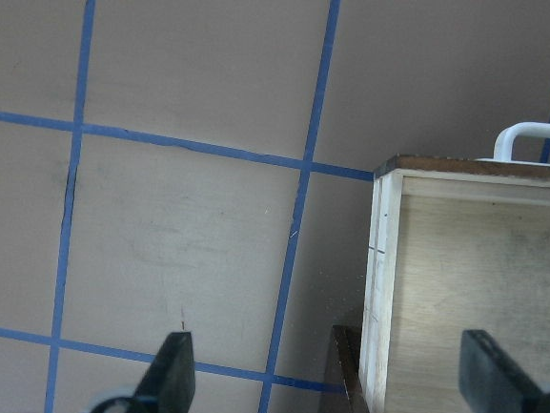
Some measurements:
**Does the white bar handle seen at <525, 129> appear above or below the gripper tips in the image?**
above

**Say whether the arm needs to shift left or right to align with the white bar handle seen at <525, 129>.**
right

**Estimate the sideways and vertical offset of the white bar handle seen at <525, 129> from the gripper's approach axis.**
right 17.0 centimeters, up 7.5 centimeters

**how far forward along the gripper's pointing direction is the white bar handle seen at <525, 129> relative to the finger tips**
22.5 centimeters

